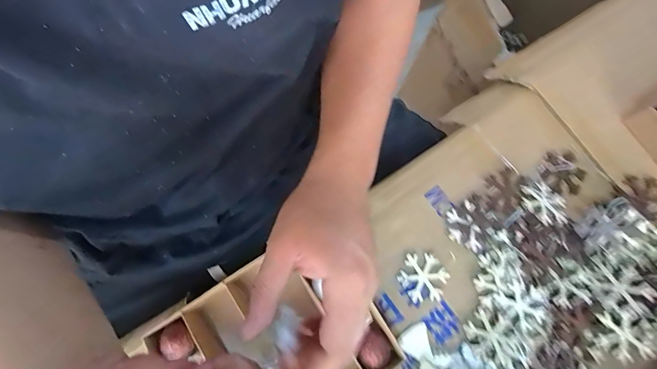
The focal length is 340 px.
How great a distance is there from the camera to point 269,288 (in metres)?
0.219

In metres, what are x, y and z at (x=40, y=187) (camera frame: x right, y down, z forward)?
(-0.200, 0.002, 0.235)

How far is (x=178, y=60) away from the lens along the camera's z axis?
8.23 inches

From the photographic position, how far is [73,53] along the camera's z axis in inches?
7.15

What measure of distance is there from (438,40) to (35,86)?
819 millimetres

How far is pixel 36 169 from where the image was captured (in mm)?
224

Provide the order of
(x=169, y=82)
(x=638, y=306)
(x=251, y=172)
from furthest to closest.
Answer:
(x=638, y=306), (x=251, y=172), (x=169, y=82)

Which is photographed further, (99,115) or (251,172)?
(251,172)

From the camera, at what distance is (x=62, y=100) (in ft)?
0.653

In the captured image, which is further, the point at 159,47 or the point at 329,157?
the point at 329,157

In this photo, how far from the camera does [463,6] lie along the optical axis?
72.9 centimetres

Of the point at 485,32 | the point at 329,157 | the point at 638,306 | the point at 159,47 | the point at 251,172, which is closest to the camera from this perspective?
the point at 159,47

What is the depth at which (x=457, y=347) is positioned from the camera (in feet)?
1.205

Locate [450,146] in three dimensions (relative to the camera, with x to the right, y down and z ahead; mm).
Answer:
(150, -47, 417)

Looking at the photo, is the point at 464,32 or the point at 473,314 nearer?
the point at 473,314

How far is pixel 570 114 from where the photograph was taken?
1.411 ft

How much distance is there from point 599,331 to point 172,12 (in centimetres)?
48.2

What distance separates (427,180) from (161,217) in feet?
0.958

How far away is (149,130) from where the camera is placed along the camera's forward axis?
24.1 centimetres

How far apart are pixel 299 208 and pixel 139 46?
0.137 meters

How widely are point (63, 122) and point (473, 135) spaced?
0.403 metres

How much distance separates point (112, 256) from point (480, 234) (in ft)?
1.366

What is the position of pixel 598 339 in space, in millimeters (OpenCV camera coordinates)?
(288, 165, 360)
